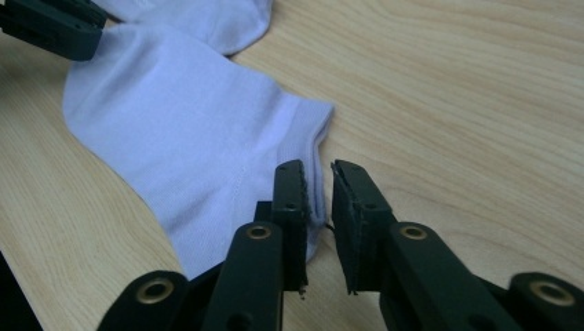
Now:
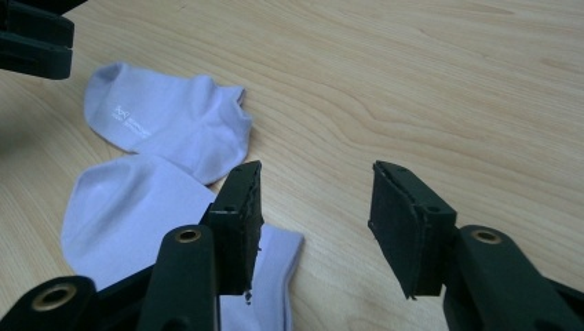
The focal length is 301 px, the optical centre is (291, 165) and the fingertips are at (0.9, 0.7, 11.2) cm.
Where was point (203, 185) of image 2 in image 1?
[219, 54]
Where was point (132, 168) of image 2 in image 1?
[138, 34]
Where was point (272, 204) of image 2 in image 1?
[297, 77]
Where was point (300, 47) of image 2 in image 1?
out of view
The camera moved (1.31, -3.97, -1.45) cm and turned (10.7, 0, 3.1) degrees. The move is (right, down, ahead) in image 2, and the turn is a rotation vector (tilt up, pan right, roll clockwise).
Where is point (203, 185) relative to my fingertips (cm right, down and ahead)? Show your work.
In image 1: (219, 54)
Lens distortion: small
With the camera's turn undone = (219, 54) rotated by (-10.7, 0, -3.1) degrees = (218, 118)
Disparity in y = 118 - 185 = -67 px
Pixels from centre = 118 - 165 = -47 px
Depth = (focal length * move down - pixels from centre * move ahead) / disparity = (301 * (-3.97) - (-47) * (-1.45)) / (-67) = (-1194.97 - 68.15) / (-67) = -1263.12 / (-67) = 18.9 cm
Right of the camera = (x - centre x) * depth / focal length = (203 - 291) * 18.9 / 301 = -5.5 cm
Down from the camera = (y - centre y) * depth / focal length = (185 - 165) * 18.9 / 301 = 1.3 cm
Offset = (right, down, depth) - fingertips = (-5.5, 1.3, 18.9) - (0.9, 0.7, 11.2) = (-6.4, 0.6, 7.7) cm
Between the fingers? no
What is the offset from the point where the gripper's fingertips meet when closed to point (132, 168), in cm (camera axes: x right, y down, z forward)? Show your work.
In image 1: (138, 34)
Lens distortion: small
With the camera's turn undone = (138, 34) rotated by (-10.7, 0, -3.1) degrees = (142, 104)
Disparity in y = 104 - 168 = -64 px
Pixels from centre = 104 - 165 = -61 px
Depth = (focal length * move down - pixels from centre * move ahead) / disparity = (301 * (-3.97) - (-61) * (-1.45)) / (-64) = (-1194.97 - 88.45) / (-64) = -1283.42 / (-64) = 20.1 cm
Right of the camera = (x - centre x) * depth / focal length = (132 - 291) * 20.1 / 301 = -10.6 cm
Down from the camera = (y - centre y) * depth / focal length = (168 - 165) * 20.1 / 301 = 0.2 cm
Offset = (right, down, depth) - fingertips = (-10.6, 0.2, 20.1) - (0.9, 0.7, 11.2) = (-11.5, -0.5, 8.9) cm
Between the fingers? no
